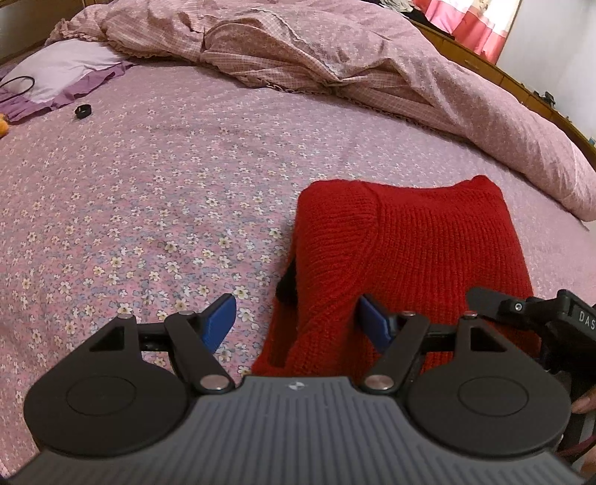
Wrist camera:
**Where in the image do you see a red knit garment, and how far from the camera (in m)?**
(402, 257), 0.171 m

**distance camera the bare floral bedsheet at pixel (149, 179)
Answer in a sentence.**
The bare floral bedsheet at pixel (149, 179) lies at roughly 0.266 m from the camera.

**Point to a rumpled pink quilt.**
(335, 63)

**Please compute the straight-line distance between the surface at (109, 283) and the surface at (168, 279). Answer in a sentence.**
The 3D distance between the surface at (109, 283) and the surface at (168, 279) comes to 0.050 m.

